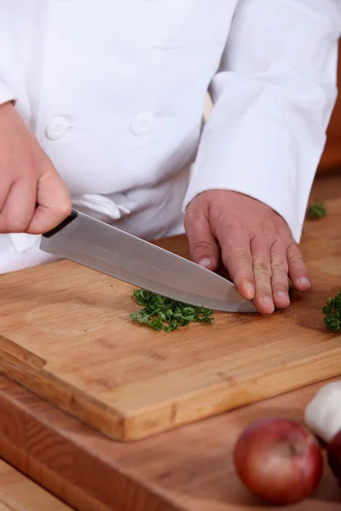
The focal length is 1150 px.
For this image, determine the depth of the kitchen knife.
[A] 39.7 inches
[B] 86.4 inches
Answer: A
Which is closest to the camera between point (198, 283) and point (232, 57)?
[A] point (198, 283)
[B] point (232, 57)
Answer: A
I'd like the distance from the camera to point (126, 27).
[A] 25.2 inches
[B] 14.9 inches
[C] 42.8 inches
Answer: C
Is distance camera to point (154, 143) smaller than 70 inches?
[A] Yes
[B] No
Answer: A
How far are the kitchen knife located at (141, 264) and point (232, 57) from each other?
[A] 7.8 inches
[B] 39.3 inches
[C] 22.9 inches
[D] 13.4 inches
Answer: D
